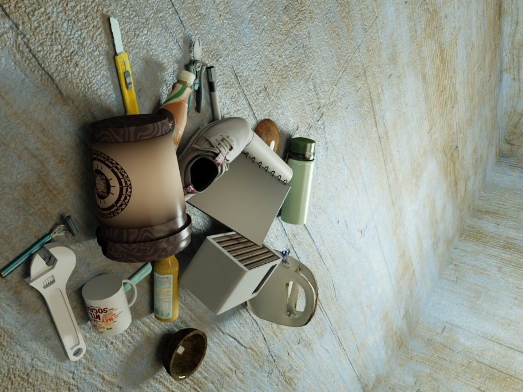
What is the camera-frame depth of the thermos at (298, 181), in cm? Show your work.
Opposite edges: (303, 137), (291, 224)
Physical span across the line of sight ≈ 23.6 cm
Apparent span = √((303 - 291)² + (224 - 137)²) = 88 px
Focal length ≈ 530 px
Depth = focal length · physical span / apparent span = 530 · 23.6 / 88 = 142.1 cm
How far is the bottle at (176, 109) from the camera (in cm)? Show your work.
Opposite edges: (190, 71), (175, 149)
Physical span across the line of sight ≈ 15.1 cm
Apparent span = √((190 - 175)² + (149 - 71)²) = 79 px
Depth = focal length · physical span / apparent span = 530 · 15.1 / 79 = 101.3 cm
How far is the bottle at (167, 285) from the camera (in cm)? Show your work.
Opposite edges: (165, 258), (165, 321)
Physical span across the line of sight ≈ 13.6 cm
Apparent span = 321 - 258 = 63 px
Depth = focal length · physical span / apparent span = 530 · 13.6 / 63 = 114.4 cm
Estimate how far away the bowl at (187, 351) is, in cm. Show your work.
Opposite edges: (184, 328), (184, 379)
Physical span across the line of sight ≈ 11.8 cm
Apparent span = 379 - 328 = 51 px
Depth = focal length · physical span / apparent span = 530 · 11.8 / 51 = 122.6 cm
